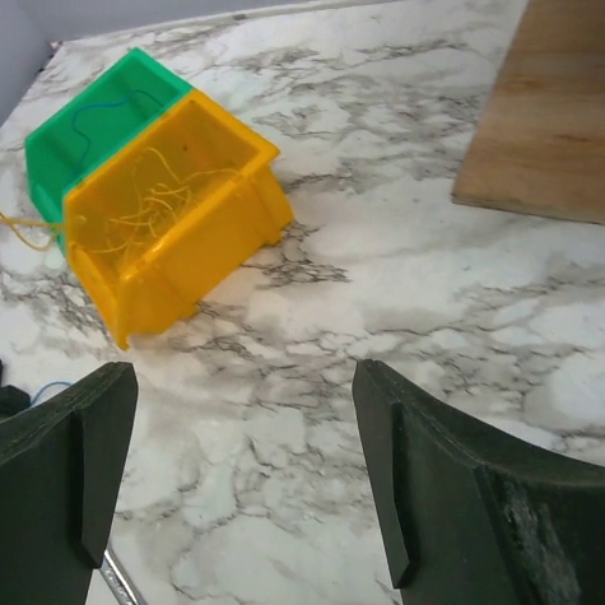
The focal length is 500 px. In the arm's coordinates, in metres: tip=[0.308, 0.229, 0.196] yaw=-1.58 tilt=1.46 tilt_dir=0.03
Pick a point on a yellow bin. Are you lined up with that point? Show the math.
Yellow bin: pixel (205, 215)
Spot straight below the gripper: (362, 499)
Error right in the picture ≈ -0.070 m
Error up in the picture ≈ 0.173 m
Picture right, in the arm's axes = (cos(yaw), sin(yaw)) = (cos(-1.58), sin(-1.58)) = (-0.009, -1.000)
Picture up, in the arm's axes = (-sin(yaw), cos(yaw)) = (1.000, -0.009)
Move = error right * picture right + error up * picture up = -0.070 * (-0.009, -1.000) + 0.173 * (1.000, -0.009) = (0.174, 0.068) m
Target = tip + move = (0.308, 0.229) + (0.174, 0.068) = (0.482, 0.297) m
Length of the move = sqrt(0.174^2 + 0.068^2) = 0.187 m
Lined up (within 0.02 m)? 0.187 >= 0.02, so no
